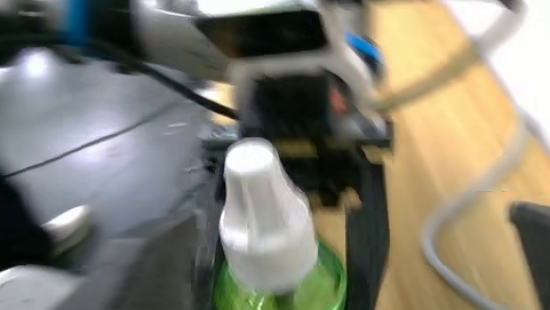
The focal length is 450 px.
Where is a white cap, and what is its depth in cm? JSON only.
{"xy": [266, 225], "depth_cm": 10.9}
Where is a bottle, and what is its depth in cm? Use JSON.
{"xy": [281, 283], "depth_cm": 12.2}
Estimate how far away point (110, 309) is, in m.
0.068
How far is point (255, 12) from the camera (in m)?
0.123
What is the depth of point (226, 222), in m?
0.111
